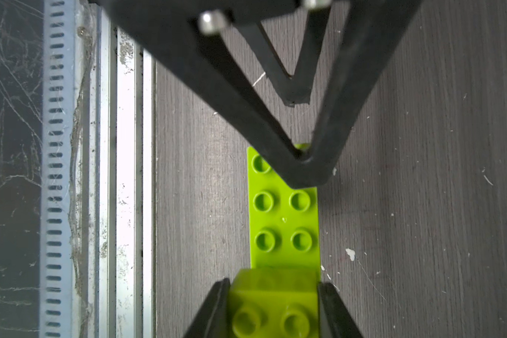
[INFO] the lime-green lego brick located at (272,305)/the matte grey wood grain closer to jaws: lime-green lego brick
